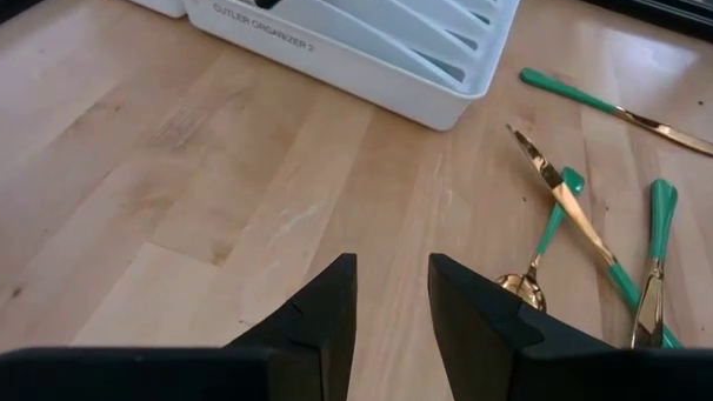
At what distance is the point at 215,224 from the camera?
235 millimetres

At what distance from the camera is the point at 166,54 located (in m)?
0.32

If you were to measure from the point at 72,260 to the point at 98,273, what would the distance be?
17 millimetres

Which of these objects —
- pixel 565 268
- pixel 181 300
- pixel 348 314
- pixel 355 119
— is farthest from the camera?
pixel 355 119

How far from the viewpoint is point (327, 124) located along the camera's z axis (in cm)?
30.1

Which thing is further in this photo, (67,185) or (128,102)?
(128,102)

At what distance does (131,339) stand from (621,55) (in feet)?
1.83

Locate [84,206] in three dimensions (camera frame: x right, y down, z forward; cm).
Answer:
(-16.2, 0.4, 22.7)

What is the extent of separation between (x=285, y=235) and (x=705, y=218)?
34.3 cm

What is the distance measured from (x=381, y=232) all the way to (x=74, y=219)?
0.600 ft

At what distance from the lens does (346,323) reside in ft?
0.26

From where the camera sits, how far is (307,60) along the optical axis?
12.49 inches

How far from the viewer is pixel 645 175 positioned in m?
0.33

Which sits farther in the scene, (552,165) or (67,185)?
(552,165)

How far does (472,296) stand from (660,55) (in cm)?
56.5

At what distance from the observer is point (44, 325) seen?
187mm

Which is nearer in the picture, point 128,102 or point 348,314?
point 348,314

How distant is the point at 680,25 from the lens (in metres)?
0.51

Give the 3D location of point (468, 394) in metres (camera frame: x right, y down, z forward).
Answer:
(0.023, 0.040, 0.077)

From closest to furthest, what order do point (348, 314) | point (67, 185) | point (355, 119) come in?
point (348, 314)
point (67, 185)
point (355, 119)

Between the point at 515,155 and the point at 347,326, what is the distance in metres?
0.28

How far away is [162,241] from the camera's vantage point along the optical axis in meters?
0.22

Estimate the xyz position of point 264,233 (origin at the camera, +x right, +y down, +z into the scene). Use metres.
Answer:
(-0.057, 0.020, 0.236)
